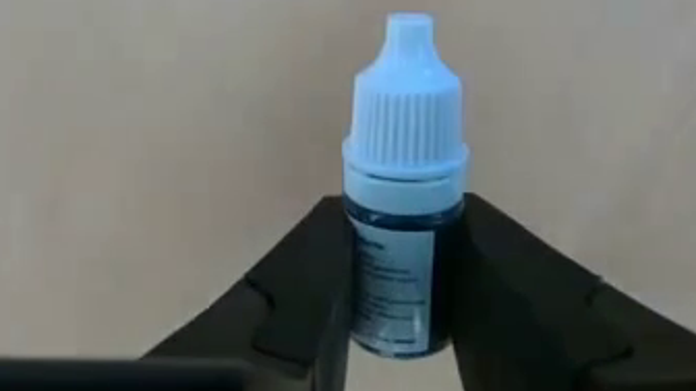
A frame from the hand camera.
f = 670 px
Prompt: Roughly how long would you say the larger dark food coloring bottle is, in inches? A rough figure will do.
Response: 2 inches

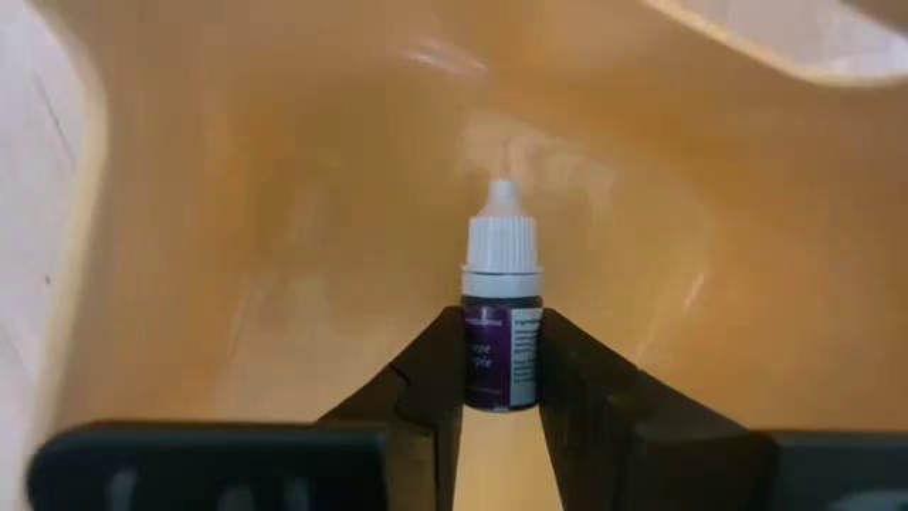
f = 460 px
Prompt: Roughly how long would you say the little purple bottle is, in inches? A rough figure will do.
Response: 2 inches

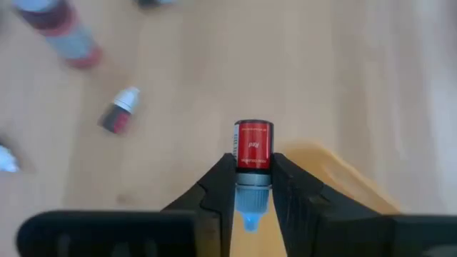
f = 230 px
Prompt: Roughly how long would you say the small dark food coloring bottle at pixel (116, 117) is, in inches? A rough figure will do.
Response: 2 inches

